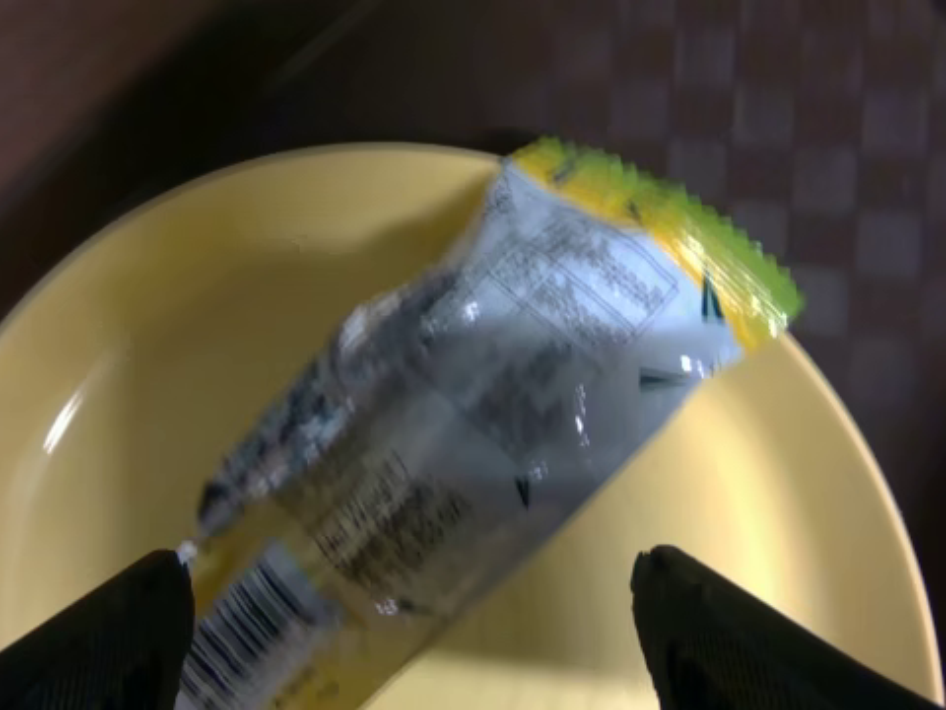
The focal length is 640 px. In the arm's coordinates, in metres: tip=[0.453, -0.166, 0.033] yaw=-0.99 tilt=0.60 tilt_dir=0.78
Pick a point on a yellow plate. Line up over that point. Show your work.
Yellow plate: pixel (129, 371)
Going straight down, the gripper lands at: (426, 543)
Error right in the picture ≈ -0.063 m
Error up in the picture ≈ 0.034 m
Picture right, in the arm's axes = (cos(yaw), sin(yaw)) = (cos(-0.99), sin(-0.99)) = (0.549, -0.836)
Picture up, in the arm's axes = (-sin(yaw), cos(yaw)) = (0.836, 0.549)
Move = error right * picture right + error up * picture up = -0.063 * (0.549, -0.836) + 0.034 * (0.836, 0.549) = (-0.006, 0.071) m
New position = tip + move = (0.453, -0.166) + (-0.006, 0.071) = (0.447, -0.095) m
Distance to move = sqrt((-0.006)^2 + 0.071^2) = 0.071 m
Lined up before the move (within 0.02 m)? 0.071 >= 0.02, so no
